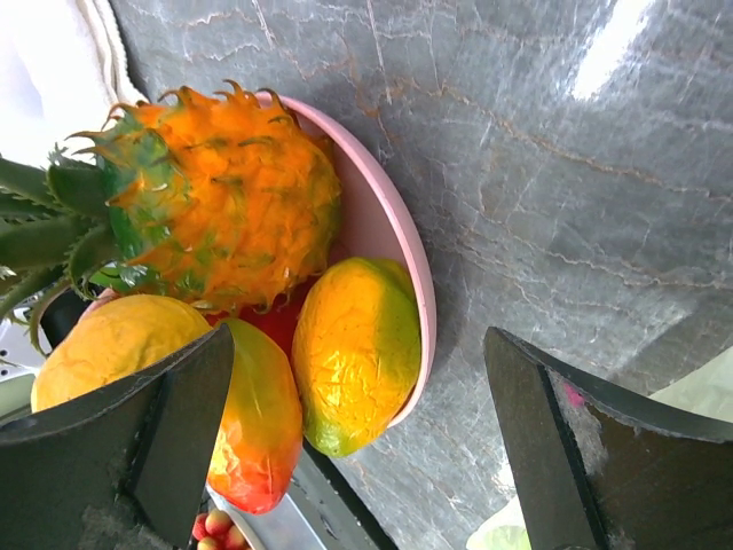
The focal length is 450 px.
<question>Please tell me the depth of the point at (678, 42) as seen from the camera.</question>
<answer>Roughly 117 mm from the viewpoint.</answer>
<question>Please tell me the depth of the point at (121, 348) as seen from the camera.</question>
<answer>Roughly 146 mm from the viewpoint.</answer>
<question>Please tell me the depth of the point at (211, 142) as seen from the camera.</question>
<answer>Roughly 168 mm from the viewpoint.</answer>
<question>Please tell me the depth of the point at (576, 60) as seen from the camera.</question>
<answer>Roughly 136 mm from the viewpoint.</answer>
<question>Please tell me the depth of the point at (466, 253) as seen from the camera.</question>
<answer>Roughly 196 mm from the viewpoint.</answer>
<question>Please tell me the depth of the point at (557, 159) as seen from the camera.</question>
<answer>Roughly 152 mm from the viewpoint.</answer>
